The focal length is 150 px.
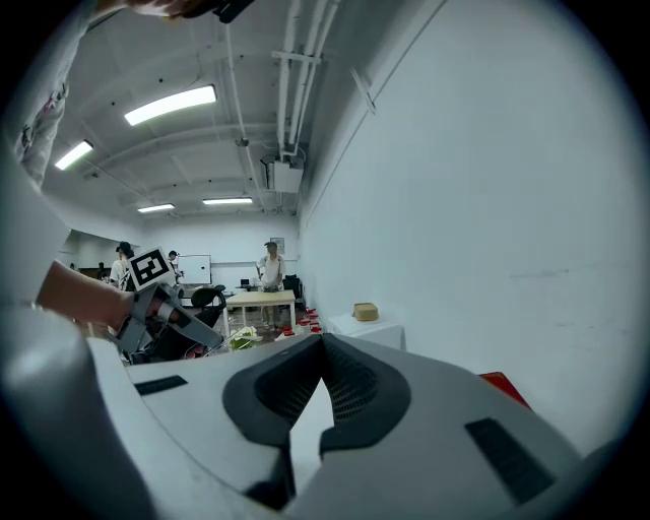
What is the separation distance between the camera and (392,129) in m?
0.651

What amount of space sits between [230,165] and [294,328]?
397.6 cm

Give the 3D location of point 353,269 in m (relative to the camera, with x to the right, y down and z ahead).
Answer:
(0.252, 0.090, 1.253)

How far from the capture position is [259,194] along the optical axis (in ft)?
12.886

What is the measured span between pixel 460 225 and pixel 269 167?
10.335 feet

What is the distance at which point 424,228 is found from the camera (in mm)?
565

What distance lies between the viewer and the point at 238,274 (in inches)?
191.99

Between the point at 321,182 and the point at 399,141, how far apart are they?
1757mm

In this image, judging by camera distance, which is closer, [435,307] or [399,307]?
[435,307]

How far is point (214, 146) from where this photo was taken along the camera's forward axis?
2421 millimetres

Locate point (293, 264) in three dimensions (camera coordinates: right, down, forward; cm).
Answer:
(-110.2, 20.7, 544.2)

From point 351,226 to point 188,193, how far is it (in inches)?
207.78

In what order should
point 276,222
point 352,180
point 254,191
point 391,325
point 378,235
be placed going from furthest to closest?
point 276,222
point 254,191
point 352,180
point 378,235
point 391,325

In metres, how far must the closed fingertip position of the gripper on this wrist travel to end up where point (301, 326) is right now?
1.860

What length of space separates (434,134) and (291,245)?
5.340 metres

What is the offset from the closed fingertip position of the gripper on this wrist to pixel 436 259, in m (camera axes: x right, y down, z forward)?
(0.441, -0.050, 0.407)

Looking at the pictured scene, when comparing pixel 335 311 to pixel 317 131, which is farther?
pixel 317 131

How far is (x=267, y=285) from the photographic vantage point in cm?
303.5

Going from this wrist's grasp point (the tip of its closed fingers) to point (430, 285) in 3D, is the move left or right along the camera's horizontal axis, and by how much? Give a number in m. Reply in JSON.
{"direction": "right", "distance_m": 0.437}

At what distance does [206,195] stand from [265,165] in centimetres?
296.3

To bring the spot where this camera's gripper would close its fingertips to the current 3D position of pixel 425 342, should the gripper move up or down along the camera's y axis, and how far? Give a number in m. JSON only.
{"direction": "down", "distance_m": 0.307}

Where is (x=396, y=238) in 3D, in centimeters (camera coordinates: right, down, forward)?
(37.5, -10.6, 74.0)

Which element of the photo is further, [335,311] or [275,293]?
[275,293]

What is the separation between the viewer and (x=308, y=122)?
214.8 cm

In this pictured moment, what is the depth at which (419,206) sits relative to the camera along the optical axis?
575 millimetres

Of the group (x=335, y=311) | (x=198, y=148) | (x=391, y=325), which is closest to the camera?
(x=391, y=325)

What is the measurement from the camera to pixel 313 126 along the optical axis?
2.218 meters
